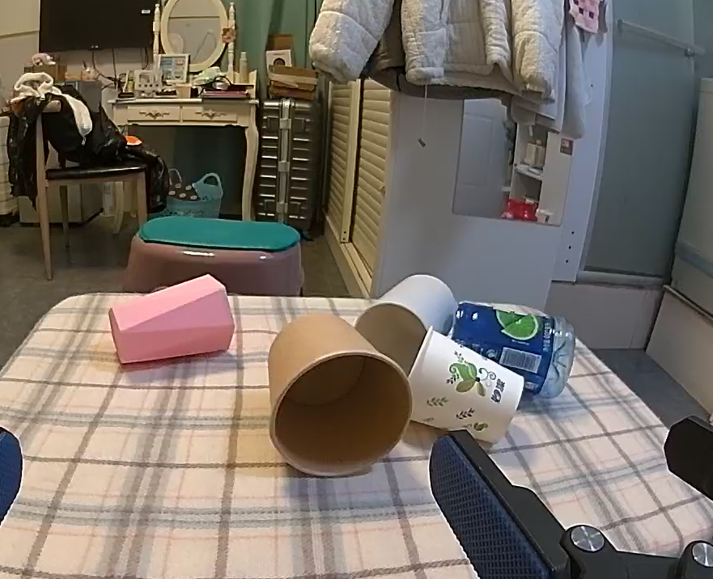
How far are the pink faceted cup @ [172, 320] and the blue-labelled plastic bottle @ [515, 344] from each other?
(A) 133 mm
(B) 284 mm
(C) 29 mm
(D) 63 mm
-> B
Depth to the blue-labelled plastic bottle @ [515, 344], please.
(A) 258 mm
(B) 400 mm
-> B
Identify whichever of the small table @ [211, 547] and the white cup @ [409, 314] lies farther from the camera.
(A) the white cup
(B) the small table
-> A
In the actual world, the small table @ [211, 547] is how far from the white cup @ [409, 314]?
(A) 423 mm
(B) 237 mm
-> B
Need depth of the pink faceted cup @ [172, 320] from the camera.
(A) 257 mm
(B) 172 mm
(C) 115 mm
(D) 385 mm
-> D
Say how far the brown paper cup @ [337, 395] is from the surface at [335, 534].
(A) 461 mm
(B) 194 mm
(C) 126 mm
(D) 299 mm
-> C
